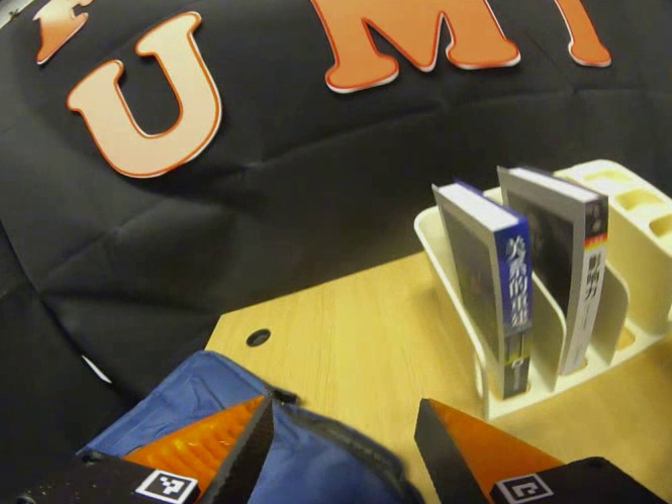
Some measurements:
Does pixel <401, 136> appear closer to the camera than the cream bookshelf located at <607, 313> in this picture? no
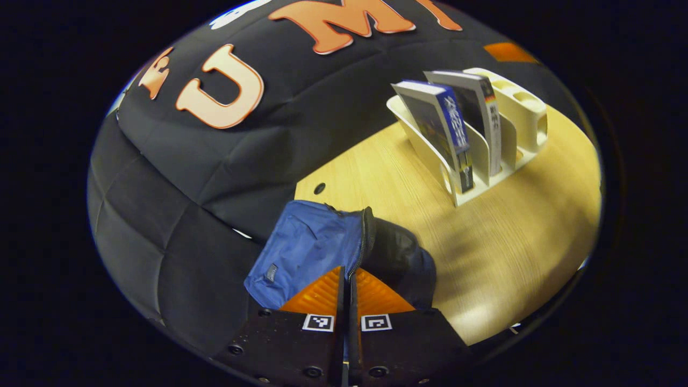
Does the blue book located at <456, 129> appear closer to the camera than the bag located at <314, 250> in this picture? yes
